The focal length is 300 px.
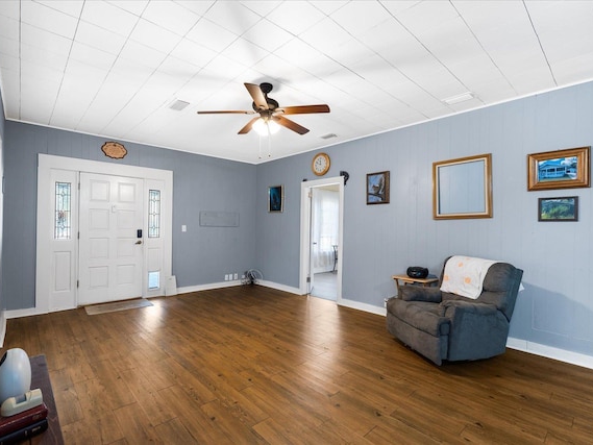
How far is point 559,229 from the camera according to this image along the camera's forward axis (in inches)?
124

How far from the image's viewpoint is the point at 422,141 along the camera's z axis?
4203mm

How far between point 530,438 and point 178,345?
310 cm

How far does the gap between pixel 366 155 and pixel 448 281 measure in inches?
90.5

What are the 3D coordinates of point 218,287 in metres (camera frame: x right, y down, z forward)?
(-1.64, 1.35, 6.23)

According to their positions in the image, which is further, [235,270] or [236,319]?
[235,270]

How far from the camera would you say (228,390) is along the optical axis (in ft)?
7.94

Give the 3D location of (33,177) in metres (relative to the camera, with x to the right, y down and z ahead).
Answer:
(-3.83, -0.65, 4.29)

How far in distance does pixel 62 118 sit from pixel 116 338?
3055 mm

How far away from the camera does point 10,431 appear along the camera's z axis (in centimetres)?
106

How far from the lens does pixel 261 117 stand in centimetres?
313

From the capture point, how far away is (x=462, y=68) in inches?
110

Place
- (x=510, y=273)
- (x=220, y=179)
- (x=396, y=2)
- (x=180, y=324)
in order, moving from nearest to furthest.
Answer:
(x=396, y=2)
(x=510, y=273)
(x=180, y=324)
(x=220, y=179)

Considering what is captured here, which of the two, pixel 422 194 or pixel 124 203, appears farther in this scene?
pixel 124 203

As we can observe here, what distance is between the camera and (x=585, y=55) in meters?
2.59

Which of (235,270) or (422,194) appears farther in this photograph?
(235,270)

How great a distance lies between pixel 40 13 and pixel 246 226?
503 cm

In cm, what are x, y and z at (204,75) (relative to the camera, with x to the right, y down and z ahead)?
(-89, -142, 289)

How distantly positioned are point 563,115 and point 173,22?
12.4 feet

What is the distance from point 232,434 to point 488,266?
9.72 feet

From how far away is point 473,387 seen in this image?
256 centimetres

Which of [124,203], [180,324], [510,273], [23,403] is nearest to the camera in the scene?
[23,403]

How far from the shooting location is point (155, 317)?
424 centimetres
